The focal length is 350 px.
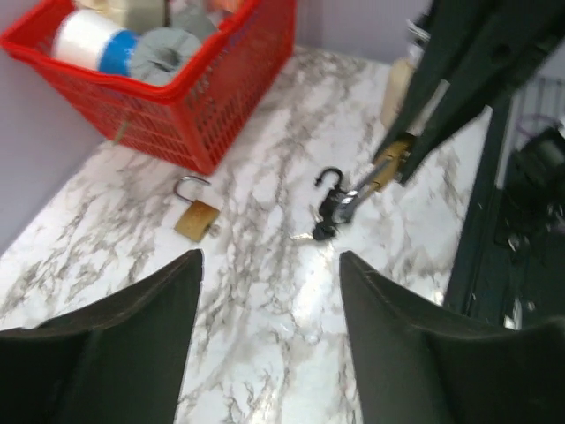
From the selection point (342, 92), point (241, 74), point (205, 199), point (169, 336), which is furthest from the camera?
point (342, 92)

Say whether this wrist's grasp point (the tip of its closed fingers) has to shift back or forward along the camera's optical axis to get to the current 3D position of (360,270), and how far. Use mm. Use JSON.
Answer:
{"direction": "back", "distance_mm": 31}

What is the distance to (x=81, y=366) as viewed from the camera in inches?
2.51

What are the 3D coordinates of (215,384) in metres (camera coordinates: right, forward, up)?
(-0.096, 0.478, -0.234)

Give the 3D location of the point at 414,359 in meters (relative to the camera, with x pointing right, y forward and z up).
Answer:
(0.024, 0.065, -0.027)

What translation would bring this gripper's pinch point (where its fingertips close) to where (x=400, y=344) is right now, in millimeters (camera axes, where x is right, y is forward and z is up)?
(31, -77, -8)

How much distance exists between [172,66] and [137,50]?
49mm

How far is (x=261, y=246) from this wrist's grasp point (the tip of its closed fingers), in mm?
428

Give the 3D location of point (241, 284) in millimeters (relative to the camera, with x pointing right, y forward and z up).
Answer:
(-68, 545, -108)

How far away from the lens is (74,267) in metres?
0.581

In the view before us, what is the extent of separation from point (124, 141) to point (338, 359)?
1.805 ft

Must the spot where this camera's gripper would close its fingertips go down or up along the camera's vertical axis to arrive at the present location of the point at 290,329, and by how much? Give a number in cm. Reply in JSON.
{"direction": "down", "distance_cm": 14.7}

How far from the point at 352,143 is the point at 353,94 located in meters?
0.132

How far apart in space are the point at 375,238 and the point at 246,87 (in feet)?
1.164

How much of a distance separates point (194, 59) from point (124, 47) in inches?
5.02

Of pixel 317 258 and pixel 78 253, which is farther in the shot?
pixel 78 253

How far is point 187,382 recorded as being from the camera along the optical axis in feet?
1.581

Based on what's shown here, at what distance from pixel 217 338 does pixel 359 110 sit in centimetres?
50.6

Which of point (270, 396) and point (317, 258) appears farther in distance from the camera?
point (317, 258)

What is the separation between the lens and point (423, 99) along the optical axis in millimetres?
187

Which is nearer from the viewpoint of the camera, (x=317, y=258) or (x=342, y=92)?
(x=317, y=258)

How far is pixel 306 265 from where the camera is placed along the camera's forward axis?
0.552m

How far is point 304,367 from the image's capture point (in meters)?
0.480

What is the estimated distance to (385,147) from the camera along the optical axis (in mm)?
203

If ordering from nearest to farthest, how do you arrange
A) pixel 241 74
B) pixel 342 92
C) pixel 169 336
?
1. pixel 169 336
2. pixel 241 74
3. pixel 342 92

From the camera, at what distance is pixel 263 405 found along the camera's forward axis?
0.462 meters

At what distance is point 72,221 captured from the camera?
0.627 meters
